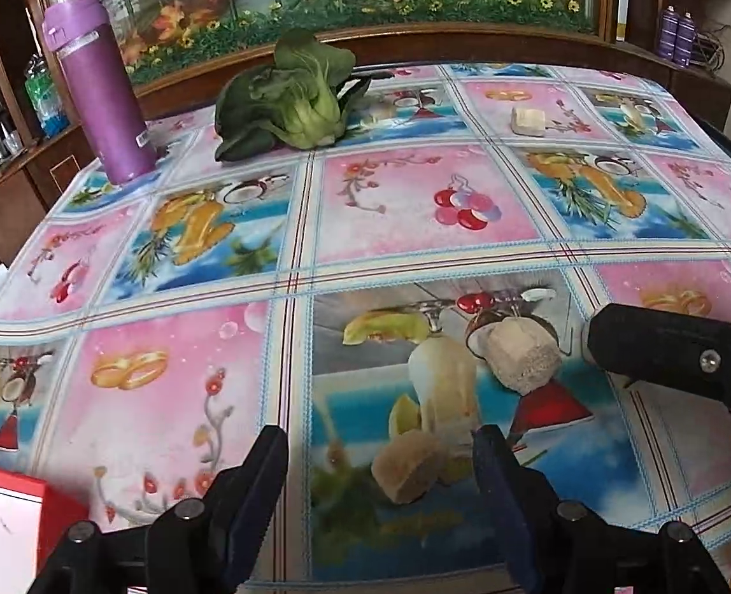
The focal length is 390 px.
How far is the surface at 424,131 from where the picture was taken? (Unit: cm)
about 31 cm
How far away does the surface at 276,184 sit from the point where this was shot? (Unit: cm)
about 28 cm
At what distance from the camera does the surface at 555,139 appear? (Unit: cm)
about 30 cm
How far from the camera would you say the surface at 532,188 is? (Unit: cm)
about 24 cm
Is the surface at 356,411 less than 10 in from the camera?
yes
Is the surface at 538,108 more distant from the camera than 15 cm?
yes
